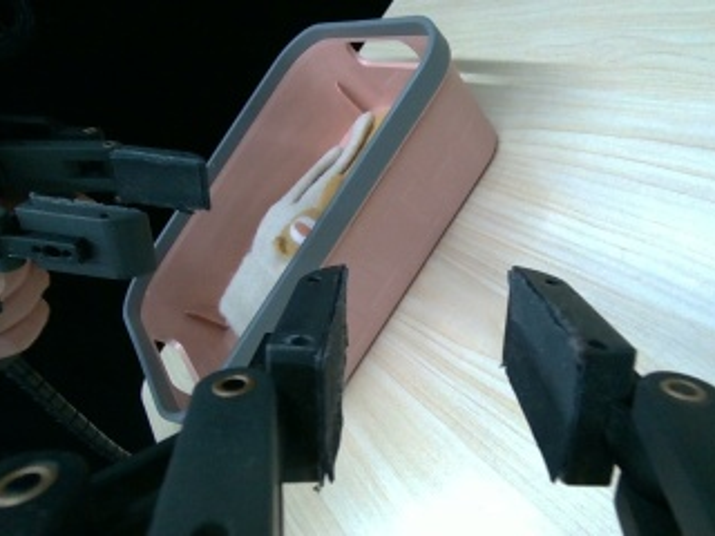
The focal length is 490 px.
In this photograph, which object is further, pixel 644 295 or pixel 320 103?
pixel 320 103

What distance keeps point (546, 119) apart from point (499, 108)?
0.141 ft

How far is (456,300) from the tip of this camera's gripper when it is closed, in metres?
0.179

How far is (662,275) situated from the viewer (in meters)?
0.211

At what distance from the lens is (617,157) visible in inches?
9.95

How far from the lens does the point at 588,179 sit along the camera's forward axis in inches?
10.19

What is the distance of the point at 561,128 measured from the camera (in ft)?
0.940

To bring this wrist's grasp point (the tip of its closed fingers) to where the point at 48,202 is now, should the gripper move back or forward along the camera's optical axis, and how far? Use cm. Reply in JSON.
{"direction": "forward", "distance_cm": 5.3}

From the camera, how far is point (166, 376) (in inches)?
12.97

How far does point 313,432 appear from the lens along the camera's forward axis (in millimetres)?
74

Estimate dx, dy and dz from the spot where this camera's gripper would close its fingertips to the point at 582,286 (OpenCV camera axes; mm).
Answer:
(97, 3, 123)

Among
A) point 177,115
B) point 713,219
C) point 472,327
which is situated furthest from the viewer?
point 177,115

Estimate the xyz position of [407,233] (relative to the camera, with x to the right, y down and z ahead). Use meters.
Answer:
(0.030, -0.021, 0.290)

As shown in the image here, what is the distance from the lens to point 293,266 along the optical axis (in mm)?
250

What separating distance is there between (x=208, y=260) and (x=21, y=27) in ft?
2.199

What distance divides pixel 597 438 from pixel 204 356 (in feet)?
1.195

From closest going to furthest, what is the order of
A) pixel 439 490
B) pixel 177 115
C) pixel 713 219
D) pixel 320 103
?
pixel 713 219 → pixel 439 490 → pixel 320 103 → pixel 177 115

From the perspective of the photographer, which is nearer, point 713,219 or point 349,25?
point 713,219

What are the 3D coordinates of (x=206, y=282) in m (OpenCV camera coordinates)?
(-0.130, 0.013, 0.427)

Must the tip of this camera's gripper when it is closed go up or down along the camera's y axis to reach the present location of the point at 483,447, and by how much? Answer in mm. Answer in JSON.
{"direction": "down", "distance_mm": 81}

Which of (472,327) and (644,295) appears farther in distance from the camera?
(472,327)

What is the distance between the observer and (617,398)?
0.068 m

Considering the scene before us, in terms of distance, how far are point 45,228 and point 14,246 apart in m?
0.012

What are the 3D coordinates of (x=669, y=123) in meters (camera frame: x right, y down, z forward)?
(0.160, -0.074, 0.240)

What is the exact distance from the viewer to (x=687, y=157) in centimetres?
22.6

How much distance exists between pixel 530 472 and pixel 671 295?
0.328 ft

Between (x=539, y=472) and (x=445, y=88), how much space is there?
0.657 ft
